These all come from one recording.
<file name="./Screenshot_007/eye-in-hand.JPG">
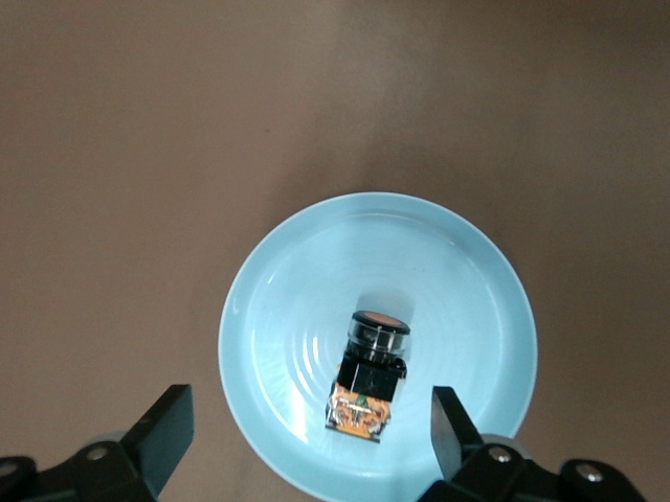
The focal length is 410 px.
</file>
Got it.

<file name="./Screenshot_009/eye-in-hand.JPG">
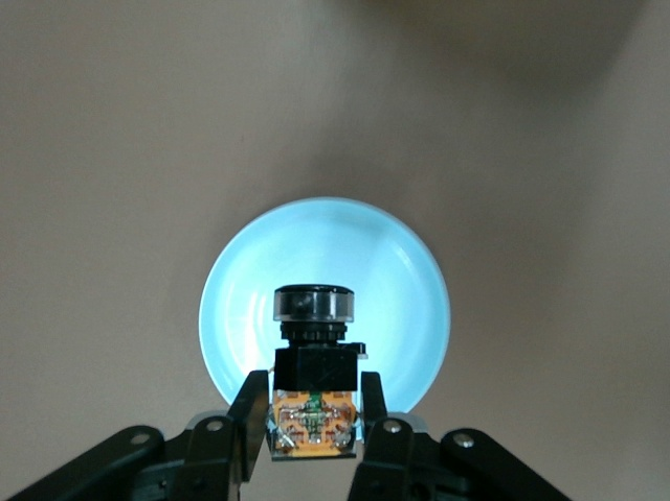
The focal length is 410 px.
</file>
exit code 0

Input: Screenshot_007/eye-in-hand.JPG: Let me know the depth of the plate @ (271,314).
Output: 251 millimeters.
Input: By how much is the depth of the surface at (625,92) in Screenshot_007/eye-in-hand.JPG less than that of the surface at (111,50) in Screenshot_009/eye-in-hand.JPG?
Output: 49 millimeters.
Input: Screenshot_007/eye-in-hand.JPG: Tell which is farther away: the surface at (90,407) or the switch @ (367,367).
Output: The surface at (90,407).
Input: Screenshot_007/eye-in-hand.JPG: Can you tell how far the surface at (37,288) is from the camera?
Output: 270 millimeters.
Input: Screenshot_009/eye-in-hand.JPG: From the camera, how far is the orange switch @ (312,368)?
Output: 141 millimeters.
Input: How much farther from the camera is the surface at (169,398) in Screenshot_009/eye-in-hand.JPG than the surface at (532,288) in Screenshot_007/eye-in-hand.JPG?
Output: 66 millimeters.
